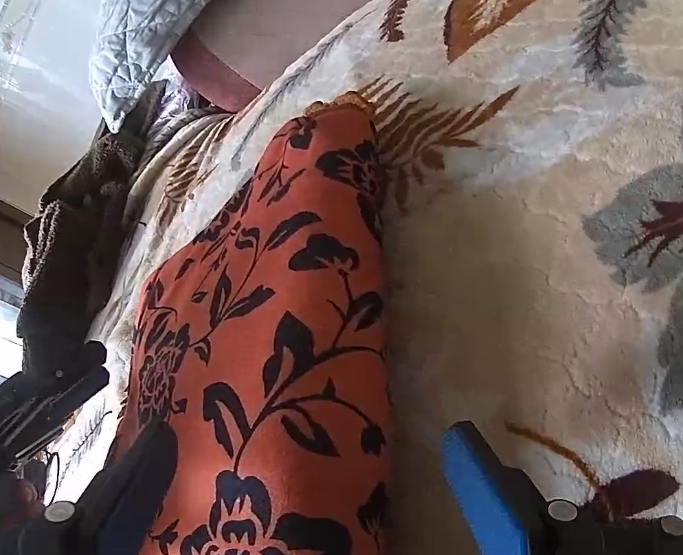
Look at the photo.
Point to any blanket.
607,306
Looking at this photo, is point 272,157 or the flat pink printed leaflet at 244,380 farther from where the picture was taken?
not in view
